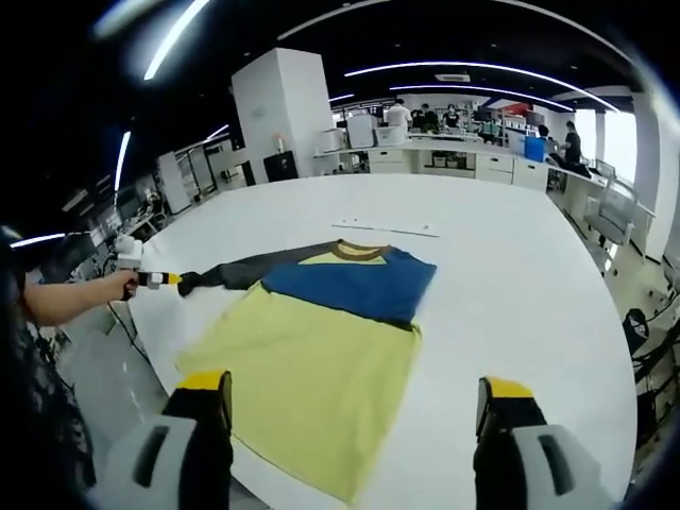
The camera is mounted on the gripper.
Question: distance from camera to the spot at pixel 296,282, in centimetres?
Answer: 41.8 centimetres

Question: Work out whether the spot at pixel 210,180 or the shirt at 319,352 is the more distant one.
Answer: The spot at pixel 210,180

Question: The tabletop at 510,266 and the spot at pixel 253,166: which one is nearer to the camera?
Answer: The tabletop at 510,266

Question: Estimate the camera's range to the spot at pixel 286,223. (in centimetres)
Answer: 69.5 centimetres

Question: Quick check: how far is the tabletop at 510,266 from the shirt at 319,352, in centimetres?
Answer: 39.0 centimetres

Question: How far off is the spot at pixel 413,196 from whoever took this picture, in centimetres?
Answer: 73.2 centimetres

